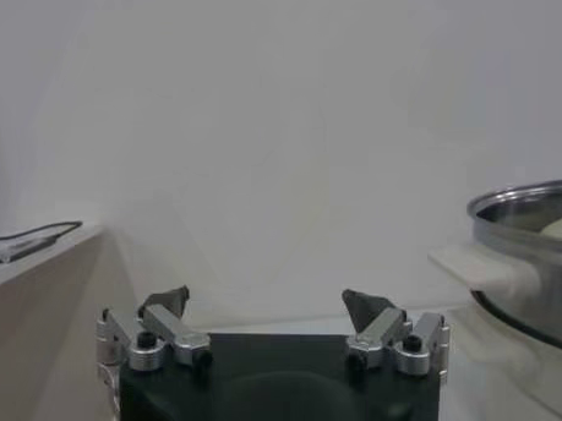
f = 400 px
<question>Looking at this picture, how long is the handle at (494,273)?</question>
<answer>0.086 m</answer>
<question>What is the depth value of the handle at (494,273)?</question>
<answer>0.287 m</answer>
